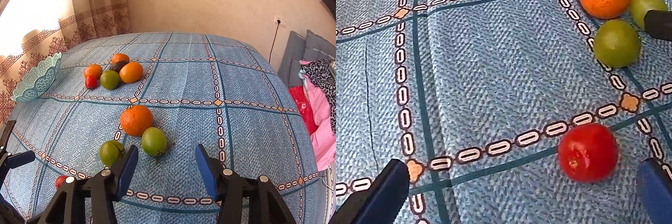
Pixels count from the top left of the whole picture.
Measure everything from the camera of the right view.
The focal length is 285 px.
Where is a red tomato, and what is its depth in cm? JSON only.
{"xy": [588, 152], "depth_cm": 12.1}
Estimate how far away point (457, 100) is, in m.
0.163
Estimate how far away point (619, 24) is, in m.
0.164
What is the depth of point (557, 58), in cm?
18.2
